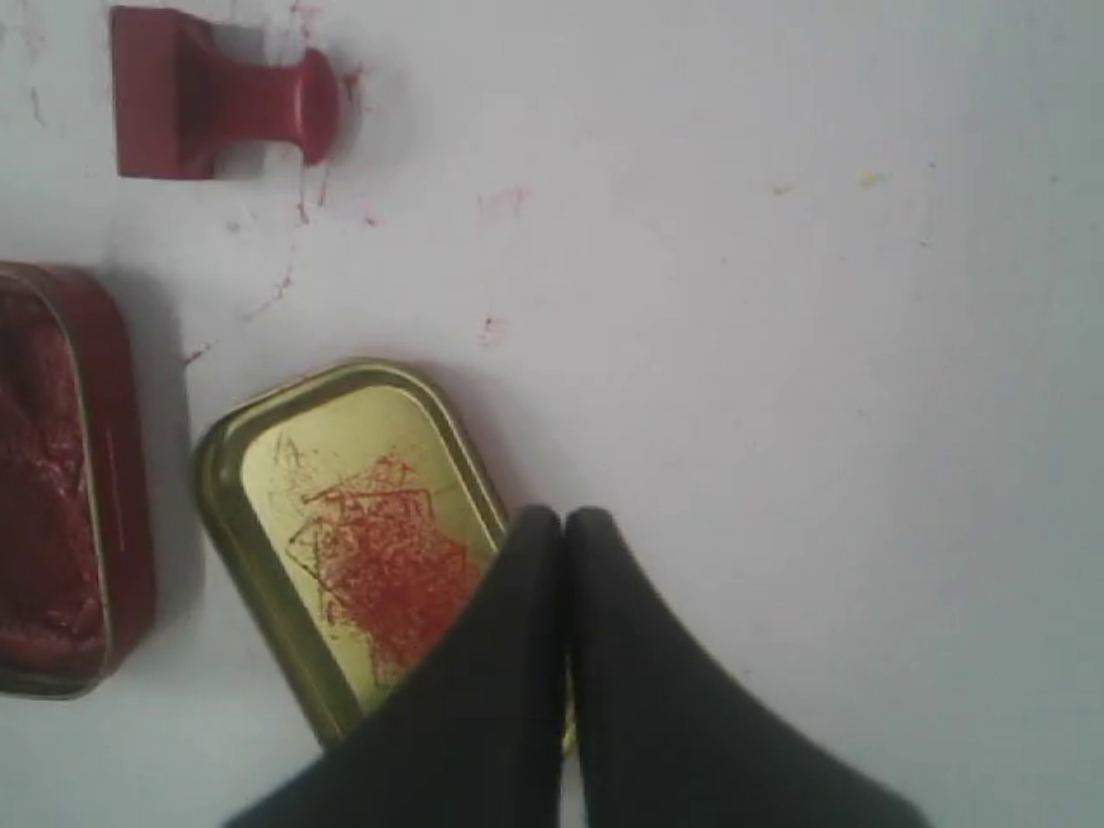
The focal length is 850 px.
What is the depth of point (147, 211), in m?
0.242
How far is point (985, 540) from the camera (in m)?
0.220
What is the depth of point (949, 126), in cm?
20.4
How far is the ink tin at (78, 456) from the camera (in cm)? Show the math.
Real span ≈ 12.9 cm
Edges: (78, 269), (78, 696)
Apparent span = 696 - 269 = 427 px
Depth = focal length * real span / apparent span = 850 * 12.9 / 427 = 25.7 cm
